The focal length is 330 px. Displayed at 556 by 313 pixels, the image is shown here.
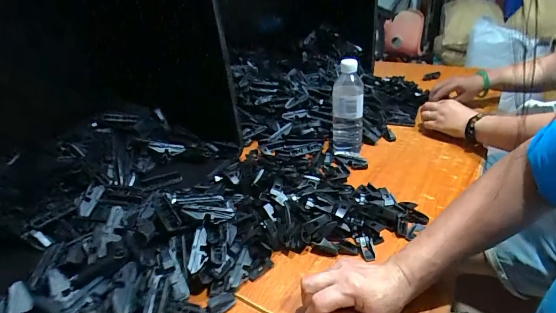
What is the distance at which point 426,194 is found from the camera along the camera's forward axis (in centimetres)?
61.0

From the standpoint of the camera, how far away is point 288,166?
679mm

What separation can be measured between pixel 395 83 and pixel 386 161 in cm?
46.7

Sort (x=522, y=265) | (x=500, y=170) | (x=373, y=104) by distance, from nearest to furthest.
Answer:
(x=500, y=170) < (x=522, y=265) < (x=373, y=104)

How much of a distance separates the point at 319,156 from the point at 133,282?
0.450 meters

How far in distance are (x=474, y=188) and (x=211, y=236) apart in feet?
1.150

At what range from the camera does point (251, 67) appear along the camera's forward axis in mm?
1051

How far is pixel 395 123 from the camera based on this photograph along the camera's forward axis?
87.8cm

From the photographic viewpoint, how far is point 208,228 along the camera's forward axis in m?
0.478

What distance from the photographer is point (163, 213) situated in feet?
1.599

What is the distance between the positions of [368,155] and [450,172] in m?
0.169

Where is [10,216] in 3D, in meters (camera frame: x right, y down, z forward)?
(-0.432, 0.097, 0.559)

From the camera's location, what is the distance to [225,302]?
0.432 m

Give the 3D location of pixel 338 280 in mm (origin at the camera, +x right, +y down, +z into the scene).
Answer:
(70, 142, 387)

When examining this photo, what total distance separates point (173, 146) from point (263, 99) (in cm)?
28.6

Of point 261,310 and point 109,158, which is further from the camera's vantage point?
point 109,158

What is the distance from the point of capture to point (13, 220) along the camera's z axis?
1.817ft

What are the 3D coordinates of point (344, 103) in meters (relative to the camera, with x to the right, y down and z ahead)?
(0.135, -0.108, 0.673)

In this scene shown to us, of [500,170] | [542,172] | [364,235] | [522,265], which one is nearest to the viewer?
[542,172]

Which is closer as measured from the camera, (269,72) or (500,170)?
(500,170)

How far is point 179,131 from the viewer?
0.786 meters

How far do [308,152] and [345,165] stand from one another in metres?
0.085
